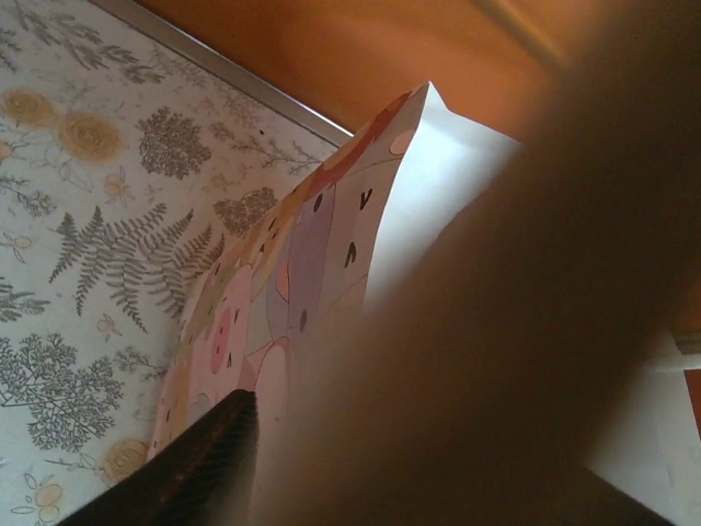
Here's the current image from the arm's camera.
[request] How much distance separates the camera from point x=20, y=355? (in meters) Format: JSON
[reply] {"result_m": 0.259}
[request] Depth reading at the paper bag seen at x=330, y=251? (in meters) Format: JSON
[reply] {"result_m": 0.120}
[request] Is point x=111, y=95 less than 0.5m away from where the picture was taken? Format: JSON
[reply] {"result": true}
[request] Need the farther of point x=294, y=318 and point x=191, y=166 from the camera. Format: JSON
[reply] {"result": "point x=191, y=166"}
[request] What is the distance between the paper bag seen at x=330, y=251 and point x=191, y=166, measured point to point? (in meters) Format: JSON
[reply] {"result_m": 0.275}
